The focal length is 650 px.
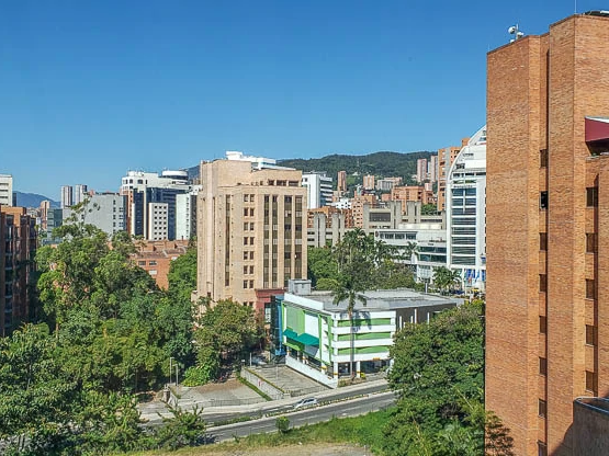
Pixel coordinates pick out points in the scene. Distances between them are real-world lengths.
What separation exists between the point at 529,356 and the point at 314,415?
2787 cm

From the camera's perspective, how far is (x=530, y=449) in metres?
29.0

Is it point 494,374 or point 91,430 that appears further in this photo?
point 91,430

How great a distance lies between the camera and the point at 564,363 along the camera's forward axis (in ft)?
88.4

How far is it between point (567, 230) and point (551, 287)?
260cm

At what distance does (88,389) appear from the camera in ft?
147

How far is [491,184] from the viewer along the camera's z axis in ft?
104

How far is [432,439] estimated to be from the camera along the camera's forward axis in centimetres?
3763

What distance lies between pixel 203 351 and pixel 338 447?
26873mm

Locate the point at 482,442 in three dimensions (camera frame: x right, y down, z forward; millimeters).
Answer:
(8600, 10393, 31878)

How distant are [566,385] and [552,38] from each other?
1432 cm

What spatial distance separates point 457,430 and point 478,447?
3.21 m

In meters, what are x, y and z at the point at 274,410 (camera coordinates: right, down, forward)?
(-2.59, 15.88, 56.67)

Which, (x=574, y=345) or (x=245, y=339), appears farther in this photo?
(x=245, y=339)

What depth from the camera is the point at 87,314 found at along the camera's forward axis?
65535 millimetres

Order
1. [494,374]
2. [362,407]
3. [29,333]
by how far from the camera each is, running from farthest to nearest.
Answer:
1. [362,407]
2. [29,333]
3. [494,374]

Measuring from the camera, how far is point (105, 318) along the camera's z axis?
75.3 meters

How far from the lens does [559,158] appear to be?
27352mm

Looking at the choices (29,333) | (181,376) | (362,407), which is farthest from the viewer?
(181,376)

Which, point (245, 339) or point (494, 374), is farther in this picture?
point (245, 339)

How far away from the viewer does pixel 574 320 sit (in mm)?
26484

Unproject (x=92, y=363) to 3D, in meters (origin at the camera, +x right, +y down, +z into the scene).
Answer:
(-18.34, 11.73, 56.01)

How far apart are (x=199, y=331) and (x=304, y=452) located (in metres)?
29.4
